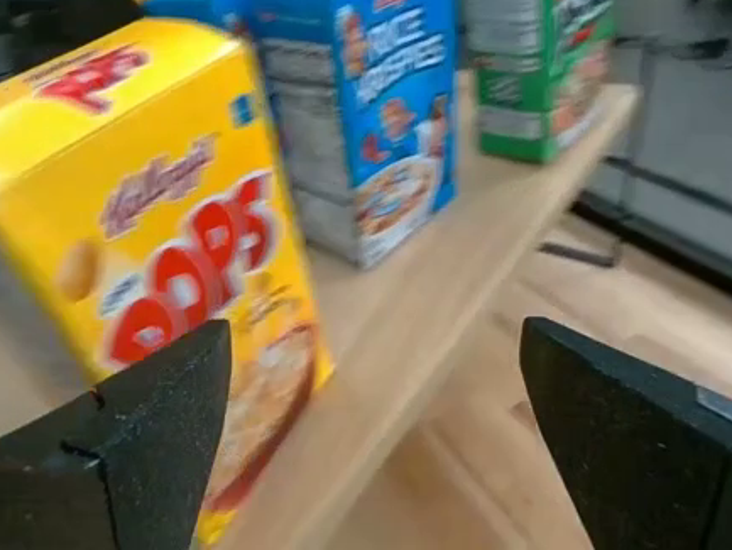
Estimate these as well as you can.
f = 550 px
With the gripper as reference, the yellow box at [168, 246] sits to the left.
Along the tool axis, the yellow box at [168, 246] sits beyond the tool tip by 24 mm.
